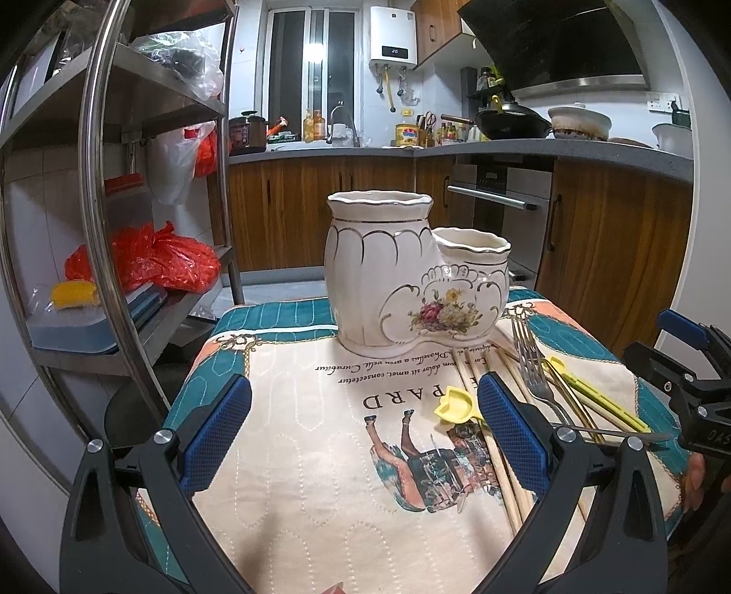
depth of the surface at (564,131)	612mm
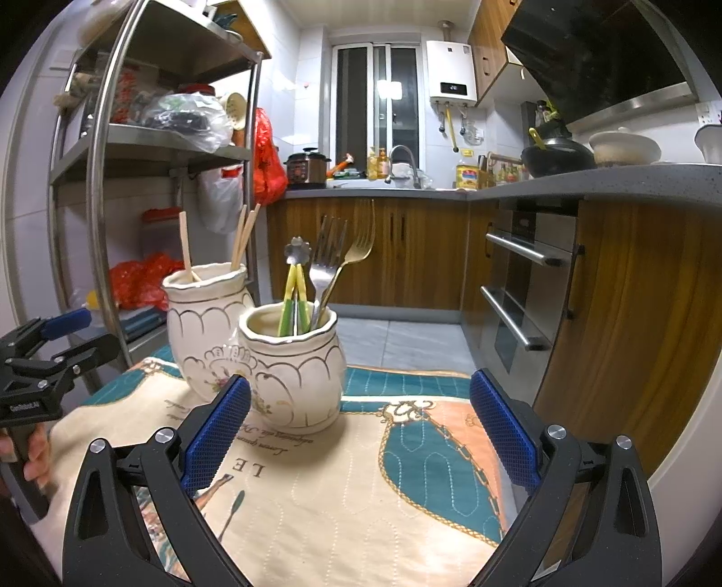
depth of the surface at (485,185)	1624mm
